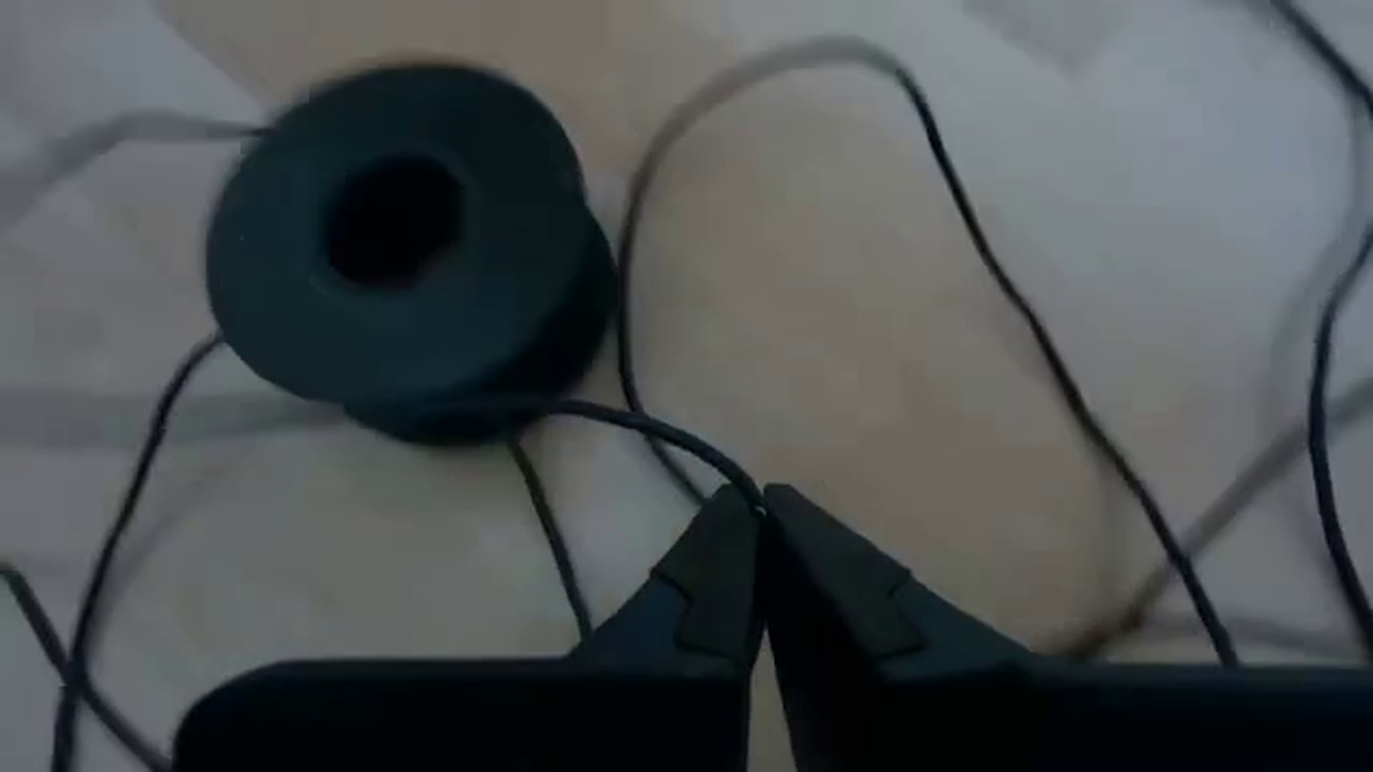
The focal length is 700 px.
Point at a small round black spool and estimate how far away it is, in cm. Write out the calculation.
Location: (382, 206)
Endpoints: (238, 167), (605, 323)
Size in the image = √((605 - 238)² + (323 - 167)²) = 399 px
Physical size ≈ 7.1 cm
Depth = focal length · physical size / size in the image = 700 · 7.1 / 399 = 12.5 cm
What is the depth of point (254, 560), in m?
0.139
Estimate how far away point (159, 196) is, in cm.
16.3
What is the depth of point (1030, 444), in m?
0.137
